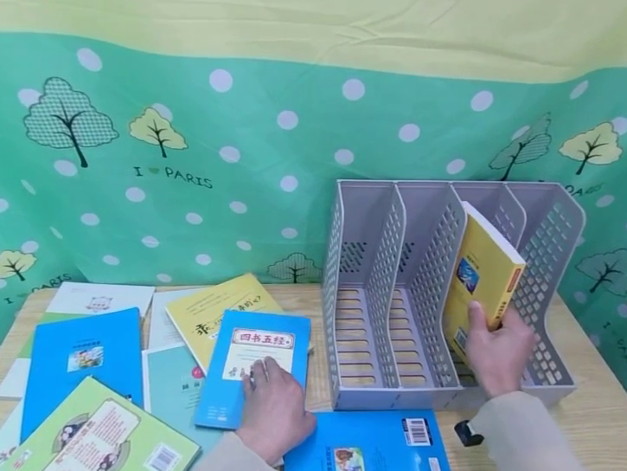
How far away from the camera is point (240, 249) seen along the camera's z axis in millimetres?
684

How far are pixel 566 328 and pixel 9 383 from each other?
905 mm

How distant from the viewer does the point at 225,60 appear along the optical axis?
461 mm

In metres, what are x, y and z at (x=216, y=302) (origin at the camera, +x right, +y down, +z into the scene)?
(-0.168, 0.130, 0.685)

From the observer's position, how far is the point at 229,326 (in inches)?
25.21

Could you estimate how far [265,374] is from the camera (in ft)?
1.783

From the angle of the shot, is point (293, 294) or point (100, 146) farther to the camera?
point (293, 294)

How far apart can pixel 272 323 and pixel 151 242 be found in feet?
0.825

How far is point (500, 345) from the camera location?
471 millimetres

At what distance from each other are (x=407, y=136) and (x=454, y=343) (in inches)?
13.47

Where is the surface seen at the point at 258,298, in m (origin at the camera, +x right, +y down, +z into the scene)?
(-0.097, 0.123, 0.702)

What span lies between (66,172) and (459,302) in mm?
589

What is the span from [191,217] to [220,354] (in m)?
0.244

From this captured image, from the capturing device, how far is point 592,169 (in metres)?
0.611

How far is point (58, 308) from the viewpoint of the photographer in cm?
66.7

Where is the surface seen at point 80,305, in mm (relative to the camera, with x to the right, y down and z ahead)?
(-406, 135, 679)

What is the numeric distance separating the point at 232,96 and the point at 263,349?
39.9 cm

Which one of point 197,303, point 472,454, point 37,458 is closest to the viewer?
point 37,458

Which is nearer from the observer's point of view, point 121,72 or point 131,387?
point 121,72

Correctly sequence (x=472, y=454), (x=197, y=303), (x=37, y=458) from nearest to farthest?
(x=37, y=458) < (x=472, y=454) < (x=197, y=303)

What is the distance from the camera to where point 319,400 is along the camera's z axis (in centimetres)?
59.6

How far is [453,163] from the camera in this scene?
1.888 ft
